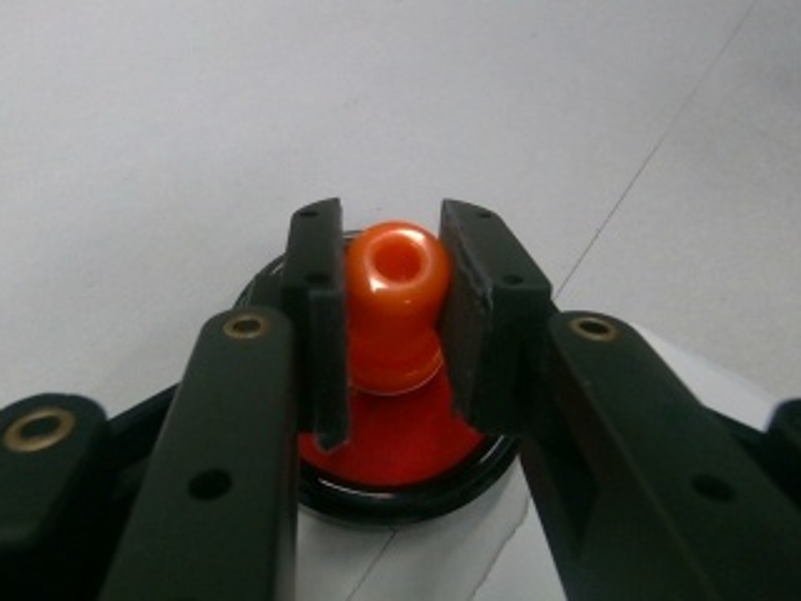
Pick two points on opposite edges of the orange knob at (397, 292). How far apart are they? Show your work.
Actual span ≈ 3.1 cm
Edge pixels: (397, 224), (397, 391)
Span in pixels = 391 - 224 = 167 px
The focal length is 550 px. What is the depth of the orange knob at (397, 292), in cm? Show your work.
Distance from the camera = focal length * actual span / span in pixels = 550 * 3.1 / 167 = 10.2 cm
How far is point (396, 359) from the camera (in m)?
0.10
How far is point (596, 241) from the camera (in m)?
0.15
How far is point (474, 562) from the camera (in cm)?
10.8
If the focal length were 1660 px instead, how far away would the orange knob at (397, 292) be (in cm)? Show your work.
Distance from the camera = focal length * actual span / span in pixels = 1660 * 3.1 / 167 = 30.8 cm
